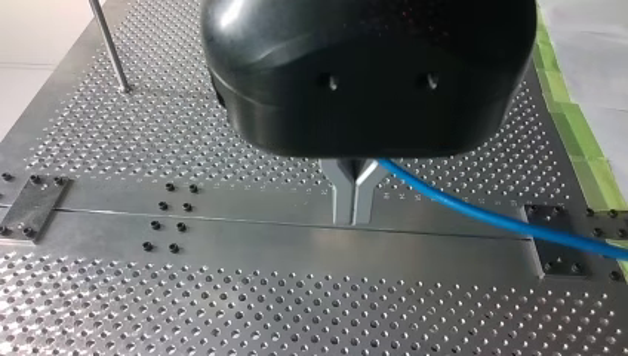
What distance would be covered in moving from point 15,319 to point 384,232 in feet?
1.324

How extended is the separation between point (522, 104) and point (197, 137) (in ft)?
1.617

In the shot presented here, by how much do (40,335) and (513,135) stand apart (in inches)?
24.97

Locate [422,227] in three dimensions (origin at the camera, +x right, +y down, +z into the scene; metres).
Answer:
(0.125, 0.043, 0.544)

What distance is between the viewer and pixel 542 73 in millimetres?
752

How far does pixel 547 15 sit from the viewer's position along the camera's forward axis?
0.877 m

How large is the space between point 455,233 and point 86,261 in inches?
16.71

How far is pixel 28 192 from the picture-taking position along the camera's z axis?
1.843 feet

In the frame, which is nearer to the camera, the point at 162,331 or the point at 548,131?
the point at 162,331

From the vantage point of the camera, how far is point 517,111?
0.687 metres

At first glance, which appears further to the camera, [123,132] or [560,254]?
[123,132]

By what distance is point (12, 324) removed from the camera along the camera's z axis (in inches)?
17.90

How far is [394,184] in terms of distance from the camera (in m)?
0.588

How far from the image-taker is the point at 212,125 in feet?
2.150

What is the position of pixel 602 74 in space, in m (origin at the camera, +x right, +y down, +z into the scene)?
(0.481, -0.199, 0.766)

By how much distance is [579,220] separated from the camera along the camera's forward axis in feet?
1.823

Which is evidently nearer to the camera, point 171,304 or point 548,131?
point 171,304

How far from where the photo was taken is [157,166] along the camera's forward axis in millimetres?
600

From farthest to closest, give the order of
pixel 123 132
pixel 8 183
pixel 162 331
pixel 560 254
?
pixel 123 132 → pixel 8 183 → pixel 560 254 → pixel 162 331

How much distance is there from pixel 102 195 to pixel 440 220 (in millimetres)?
421

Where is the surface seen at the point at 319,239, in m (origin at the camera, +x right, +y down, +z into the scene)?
(0.000, 0.056, 0.530)

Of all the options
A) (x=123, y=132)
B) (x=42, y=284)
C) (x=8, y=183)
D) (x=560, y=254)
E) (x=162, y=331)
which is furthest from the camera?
(x=123, y=132)

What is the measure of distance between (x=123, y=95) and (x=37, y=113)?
0.399ft
